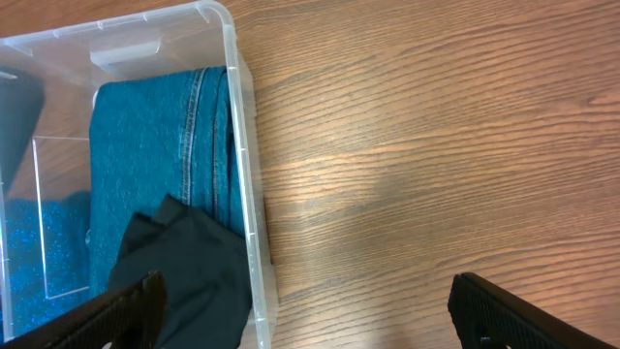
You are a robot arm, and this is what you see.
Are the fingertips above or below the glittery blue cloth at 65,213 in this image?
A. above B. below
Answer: B
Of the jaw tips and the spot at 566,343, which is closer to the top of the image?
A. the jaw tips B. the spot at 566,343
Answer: A
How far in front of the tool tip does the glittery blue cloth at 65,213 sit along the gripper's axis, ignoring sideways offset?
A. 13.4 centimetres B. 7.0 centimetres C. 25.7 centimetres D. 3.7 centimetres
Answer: C
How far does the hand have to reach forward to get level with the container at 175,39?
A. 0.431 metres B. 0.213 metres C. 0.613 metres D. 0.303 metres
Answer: D
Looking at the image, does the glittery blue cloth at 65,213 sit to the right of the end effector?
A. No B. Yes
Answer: A
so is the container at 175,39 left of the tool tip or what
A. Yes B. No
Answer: A
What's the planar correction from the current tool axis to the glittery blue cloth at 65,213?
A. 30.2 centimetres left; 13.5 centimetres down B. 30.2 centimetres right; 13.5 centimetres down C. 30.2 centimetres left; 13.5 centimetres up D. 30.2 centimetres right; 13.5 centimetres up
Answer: A
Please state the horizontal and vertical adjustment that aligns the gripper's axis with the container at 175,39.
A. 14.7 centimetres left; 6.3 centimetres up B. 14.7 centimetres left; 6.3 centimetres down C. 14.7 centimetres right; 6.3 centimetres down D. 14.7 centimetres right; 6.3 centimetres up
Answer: A
